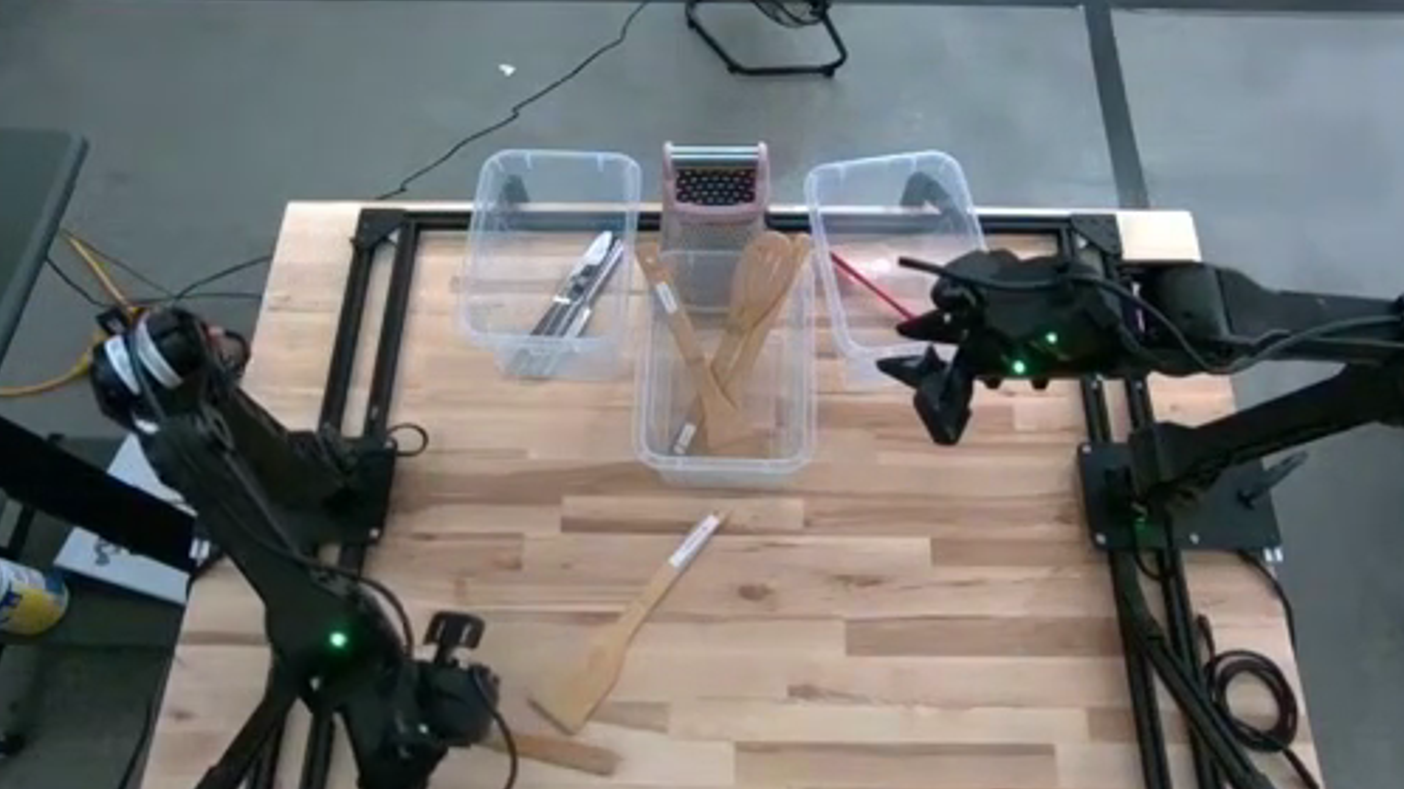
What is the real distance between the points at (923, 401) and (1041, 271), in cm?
13.5
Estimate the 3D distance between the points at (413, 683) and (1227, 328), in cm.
71.0
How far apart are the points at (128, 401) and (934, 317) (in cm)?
64.8
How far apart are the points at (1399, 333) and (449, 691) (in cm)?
81.1
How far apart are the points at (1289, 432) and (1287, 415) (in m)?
0.016
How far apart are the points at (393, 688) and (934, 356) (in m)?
0.521
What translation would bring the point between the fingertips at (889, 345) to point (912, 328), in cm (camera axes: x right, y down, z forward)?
2.0, -1.5, -0.1
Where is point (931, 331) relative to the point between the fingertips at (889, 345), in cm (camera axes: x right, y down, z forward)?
3.6, -1.2, -0.8
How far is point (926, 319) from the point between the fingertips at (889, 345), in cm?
4.0
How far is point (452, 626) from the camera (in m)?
0.875
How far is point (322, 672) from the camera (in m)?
0.706
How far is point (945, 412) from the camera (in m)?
0.693
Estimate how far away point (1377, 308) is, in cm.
64.6
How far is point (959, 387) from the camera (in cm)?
70.6
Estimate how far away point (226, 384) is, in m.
0.691
